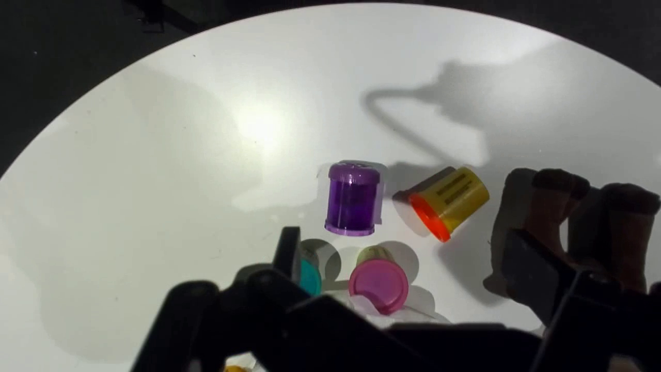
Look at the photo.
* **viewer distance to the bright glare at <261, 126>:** 362 mm
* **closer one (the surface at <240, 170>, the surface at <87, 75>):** The surface at <240, 170>
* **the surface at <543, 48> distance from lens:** 331 mm
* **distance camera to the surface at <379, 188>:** 364 mm
